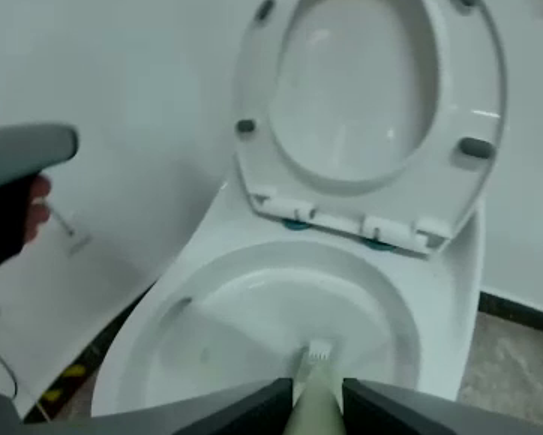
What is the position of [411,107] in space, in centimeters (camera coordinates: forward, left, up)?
(24.2, -16.3, 14.5)

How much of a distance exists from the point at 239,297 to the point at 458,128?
388 mm

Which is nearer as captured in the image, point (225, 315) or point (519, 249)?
point (225, 315)

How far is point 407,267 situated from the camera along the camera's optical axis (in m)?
0.25

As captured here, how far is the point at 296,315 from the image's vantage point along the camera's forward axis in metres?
0.34

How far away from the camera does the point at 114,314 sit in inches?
26.50

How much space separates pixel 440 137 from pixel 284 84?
0.23 metres

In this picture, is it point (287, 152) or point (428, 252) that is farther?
point (287, 152)

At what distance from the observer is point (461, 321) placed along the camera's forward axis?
0.16 metres

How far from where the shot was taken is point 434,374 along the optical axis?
0.456ft

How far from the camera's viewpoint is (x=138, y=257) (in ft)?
2.47

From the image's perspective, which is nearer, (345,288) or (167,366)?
(167,366)

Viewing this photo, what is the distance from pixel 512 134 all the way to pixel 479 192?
38.9 centimetres

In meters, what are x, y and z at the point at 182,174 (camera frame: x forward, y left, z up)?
(0.854, 0.330, 0.163)

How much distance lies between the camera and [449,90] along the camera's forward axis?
190 mm

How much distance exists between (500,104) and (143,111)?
2.799ft

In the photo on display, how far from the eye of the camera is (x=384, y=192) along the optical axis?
268 mm

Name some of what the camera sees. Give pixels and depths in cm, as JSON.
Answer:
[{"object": "seat", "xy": [371, 65], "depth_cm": 26.2}, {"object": "bowl", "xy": [162, 321], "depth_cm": 28.8}]
